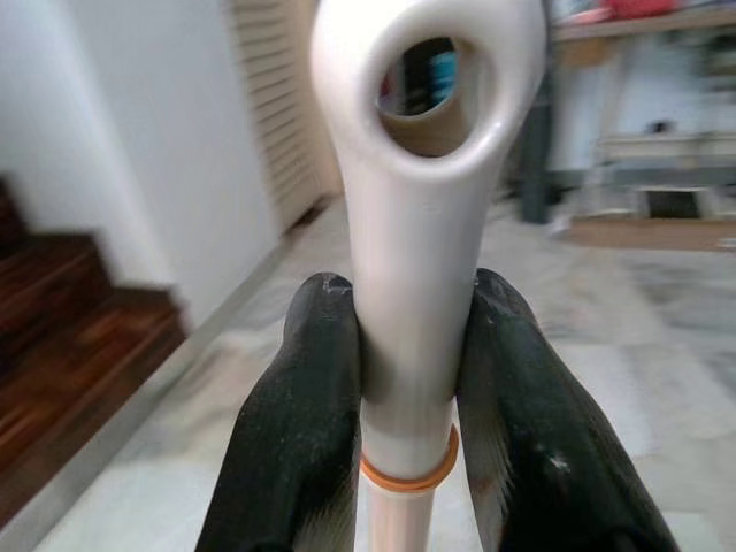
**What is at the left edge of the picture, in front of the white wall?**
It is a set of dark reddish-brown wooden steps.

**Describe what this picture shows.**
Two black gripper fingers hold a pale pole with a hole in its rounded end, in a room with a light marble-like floor, dark wooden steps on the left and shelving in the blurry background.

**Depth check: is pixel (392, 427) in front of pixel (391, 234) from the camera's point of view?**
no

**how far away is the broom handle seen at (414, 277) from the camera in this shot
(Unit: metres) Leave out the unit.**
0.071

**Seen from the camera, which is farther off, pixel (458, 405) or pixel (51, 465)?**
pixel (51, 465)

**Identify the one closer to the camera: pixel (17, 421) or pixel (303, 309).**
pixel (303, 309)

